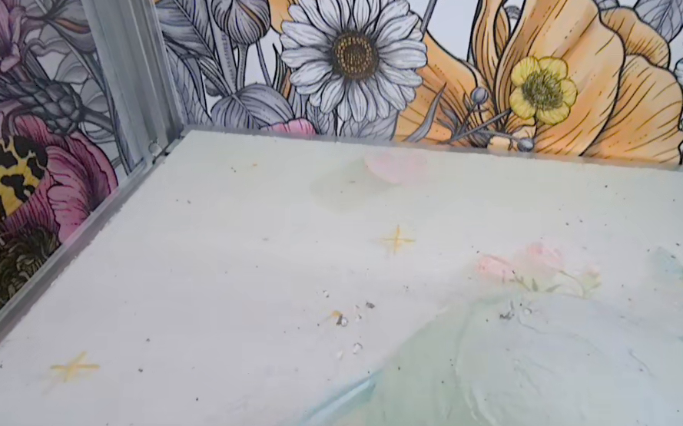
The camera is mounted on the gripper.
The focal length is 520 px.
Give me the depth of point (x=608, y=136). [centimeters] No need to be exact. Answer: Point (x=608, y=136) sits about 45 centimeters away.
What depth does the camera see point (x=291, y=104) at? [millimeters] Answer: Roughly 512 millimeters.
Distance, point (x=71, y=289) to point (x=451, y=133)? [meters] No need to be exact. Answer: Approximately 0.32 meters.
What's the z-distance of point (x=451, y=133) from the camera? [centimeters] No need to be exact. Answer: Somewhere near 49 centimeters.
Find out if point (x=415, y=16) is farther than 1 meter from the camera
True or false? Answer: false
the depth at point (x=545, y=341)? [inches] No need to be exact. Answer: Roughly 11 inches from the viewpoint.
